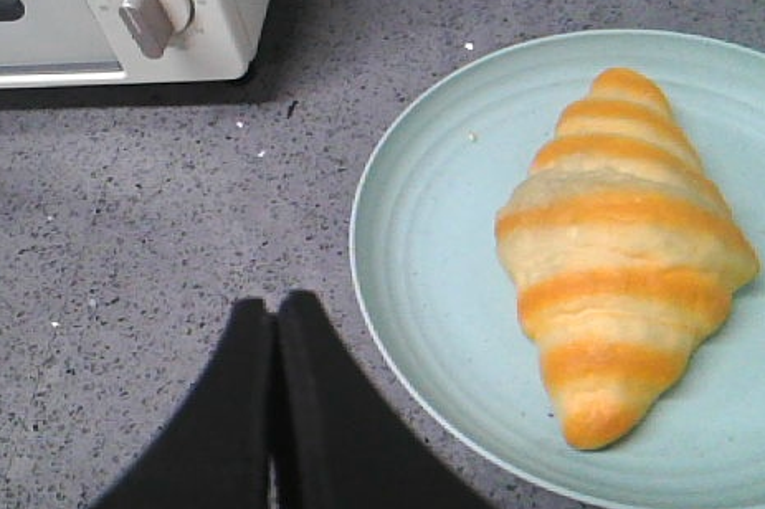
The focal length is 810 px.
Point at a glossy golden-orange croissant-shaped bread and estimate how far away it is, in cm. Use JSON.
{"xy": [623, 248], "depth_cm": 26.6}
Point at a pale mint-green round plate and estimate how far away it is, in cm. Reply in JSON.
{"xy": [717, 450], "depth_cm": 25.8}
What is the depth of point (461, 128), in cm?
36.2
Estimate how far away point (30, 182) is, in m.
0.415
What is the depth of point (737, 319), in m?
0.286
